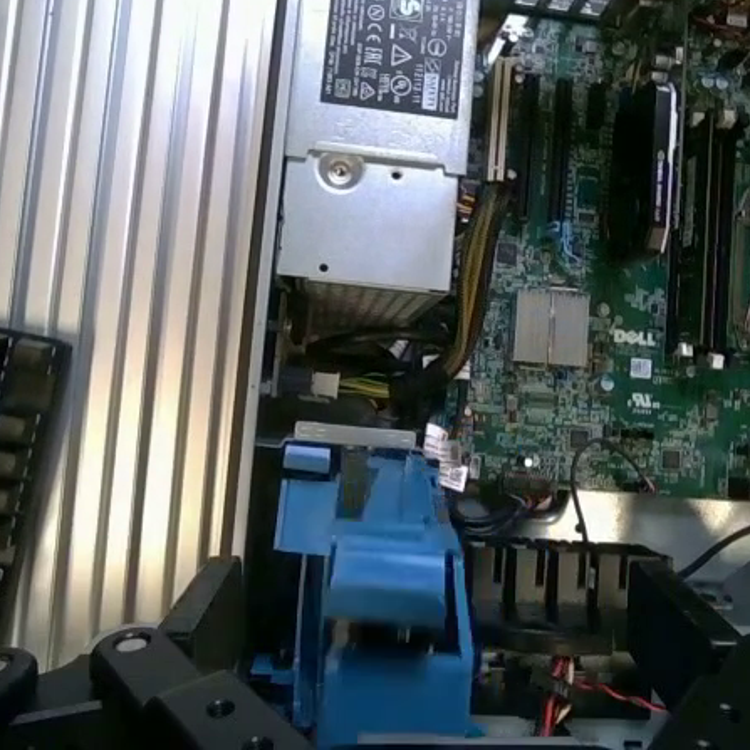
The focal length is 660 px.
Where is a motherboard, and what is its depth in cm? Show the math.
Position in the image: (692, 339)
Opposite edges: (681, 496), (700, 28)
Span in pixels = sqrt((700 - 681)^2 + (496 - 28)^2) = 468 px
True span: about 29.1 cm
Distance from the camera = focal length * true span / span in pixels = 660 * 29.1 / 468 = 41.0 cm
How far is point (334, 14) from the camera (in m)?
0.239
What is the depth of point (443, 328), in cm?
32.3
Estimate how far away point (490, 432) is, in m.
0.388
